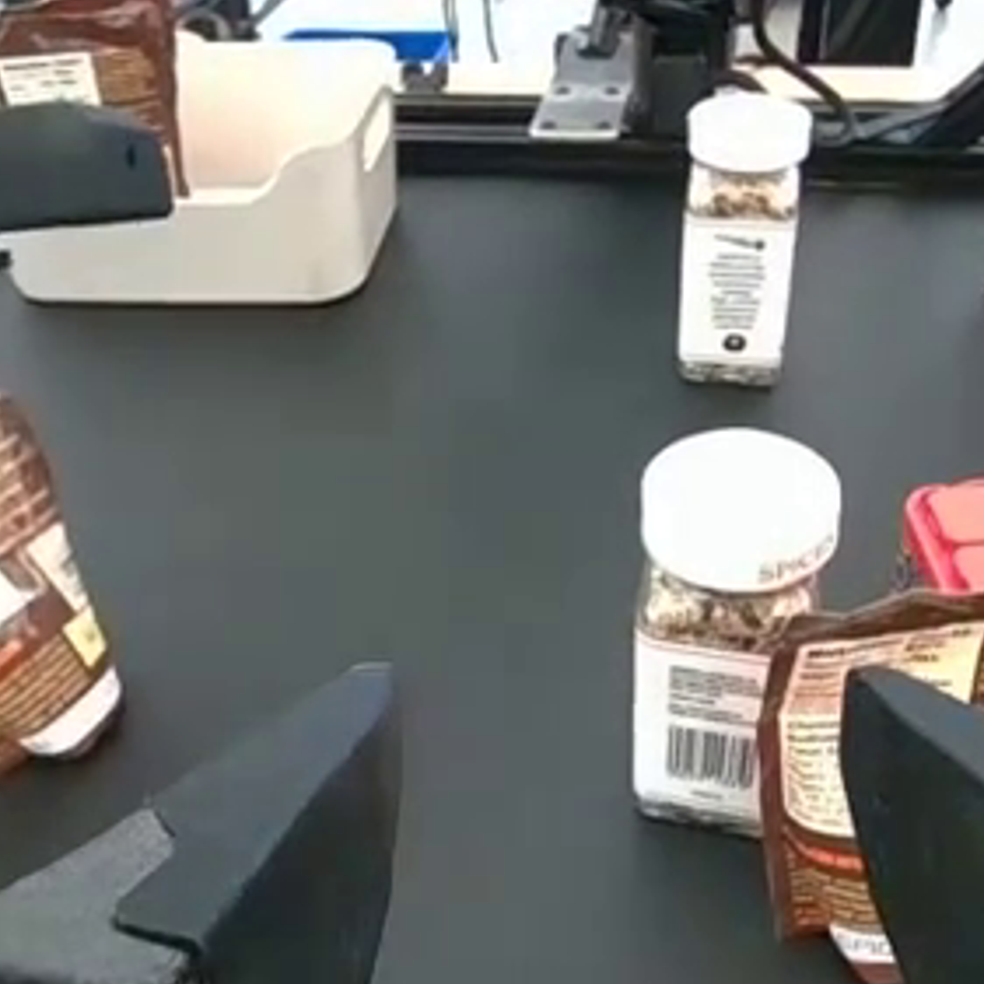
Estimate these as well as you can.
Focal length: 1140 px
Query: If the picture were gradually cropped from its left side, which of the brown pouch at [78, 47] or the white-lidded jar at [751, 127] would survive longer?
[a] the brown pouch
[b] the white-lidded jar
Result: [b] the white-lidded jar
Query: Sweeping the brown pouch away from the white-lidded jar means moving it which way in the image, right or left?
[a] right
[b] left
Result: [b] left
